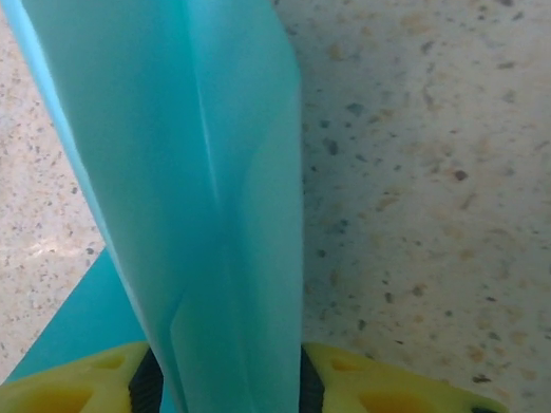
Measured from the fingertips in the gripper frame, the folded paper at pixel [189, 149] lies 0.8 centimeters to the left, 4.5 centimeters up and 1.5 centimeters forward.
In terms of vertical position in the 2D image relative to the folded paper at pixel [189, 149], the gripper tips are further down.
